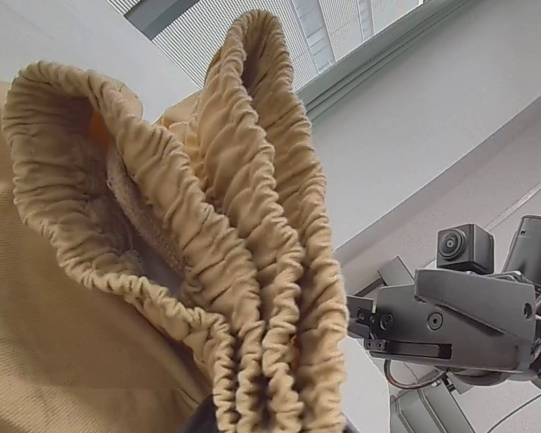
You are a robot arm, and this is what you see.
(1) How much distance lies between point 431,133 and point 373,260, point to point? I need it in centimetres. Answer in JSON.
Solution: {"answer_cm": 106.3}
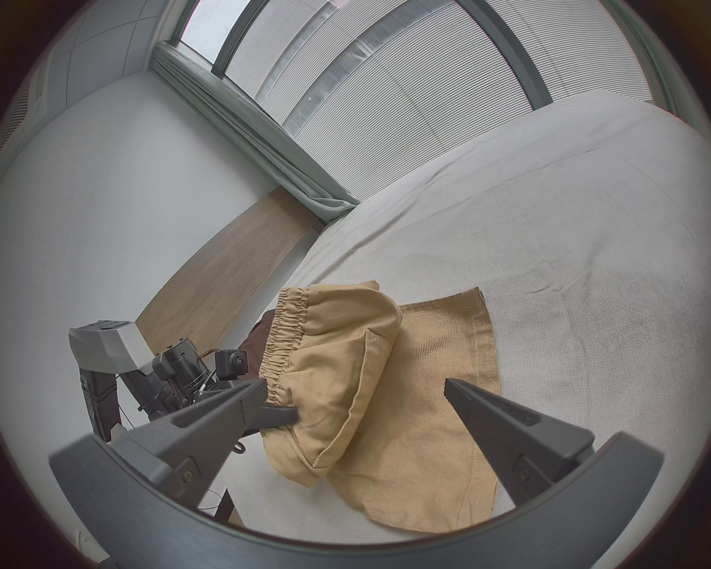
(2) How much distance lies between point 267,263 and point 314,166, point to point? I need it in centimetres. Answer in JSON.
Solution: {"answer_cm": 69.2}
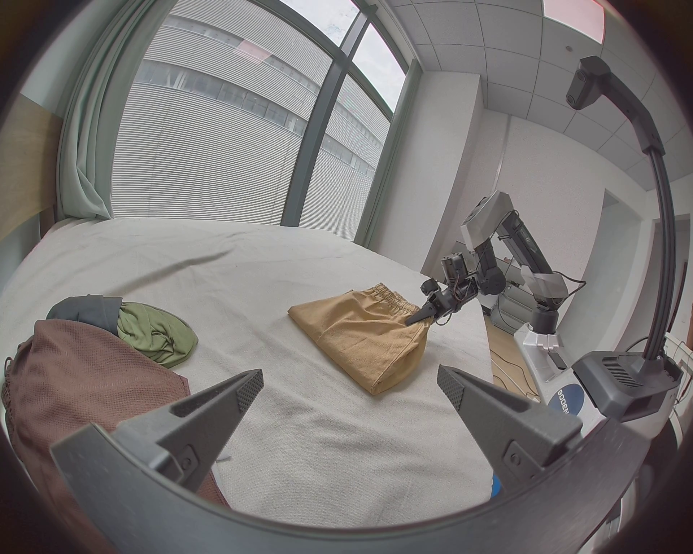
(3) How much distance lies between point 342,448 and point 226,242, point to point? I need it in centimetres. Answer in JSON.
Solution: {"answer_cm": 77.0}
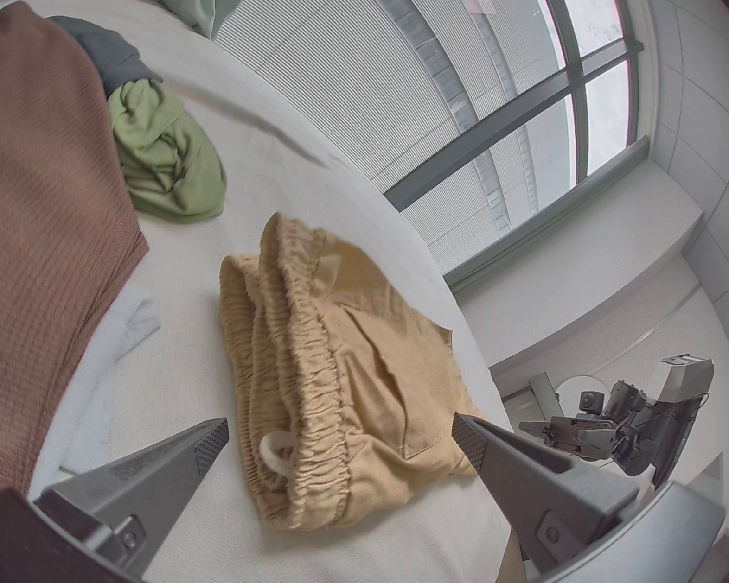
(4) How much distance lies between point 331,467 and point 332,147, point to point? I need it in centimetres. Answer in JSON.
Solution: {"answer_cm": 101.6}
